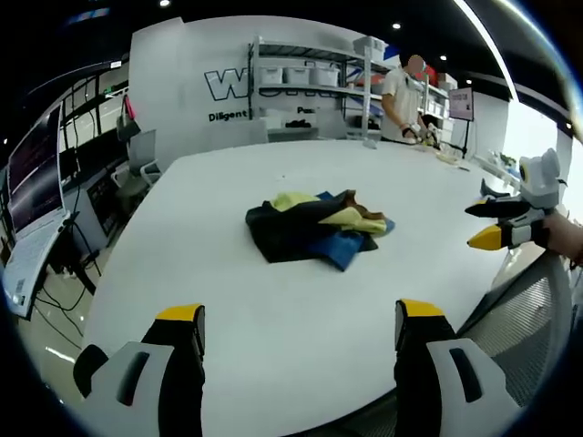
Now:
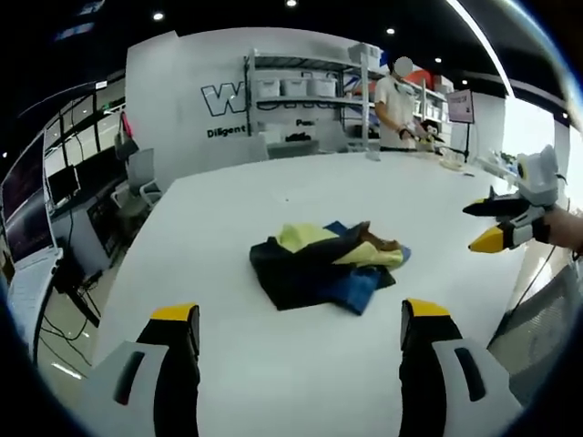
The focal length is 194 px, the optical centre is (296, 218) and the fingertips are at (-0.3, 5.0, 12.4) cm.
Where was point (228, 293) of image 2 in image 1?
[223, 250]
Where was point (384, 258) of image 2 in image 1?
[368, 224]
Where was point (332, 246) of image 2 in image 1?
[319, 208]
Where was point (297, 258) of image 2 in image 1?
[286, 216]
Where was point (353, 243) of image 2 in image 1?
[338, 206]
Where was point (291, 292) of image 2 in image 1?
[280, 247]
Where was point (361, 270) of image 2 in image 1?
[345, 233]
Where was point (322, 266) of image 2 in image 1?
[308, 225]
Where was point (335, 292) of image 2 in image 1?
[320, 249]
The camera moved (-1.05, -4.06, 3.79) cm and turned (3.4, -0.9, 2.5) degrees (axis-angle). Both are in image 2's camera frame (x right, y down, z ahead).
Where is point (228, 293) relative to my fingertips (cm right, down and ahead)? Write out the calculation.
Match in image 1: (223, 250)
Lens distortion: too large to triangulate
Depth by eye: about 28.0 cm
Right of the camera: about -10.9 cm
Down from the camera: about 12.0 cm
Offset = (right, down, depth) - fingertips = (-10.9, 12.0, 28.0) - (-0.3, 5.0, 12.4) = (-10.6, 7.0, 15.6) cm
Between the fingers? no
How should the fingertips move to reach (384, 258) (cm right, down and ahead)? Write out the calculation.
Match in image 1: (368, 224)
Lens distortion: too large to triangulate
Depth by eye: about 30.4 cm
Right of the camera: about 15.3 cm
Down from the camera: about 6.8 cm
Offset = (right, down, depth) - fingertips = (15.3, 6.8, 30.4) - (-0.3, 5.0, 12.4) = (15.6, 1.8, 18.0) cm
Between the fingers? no
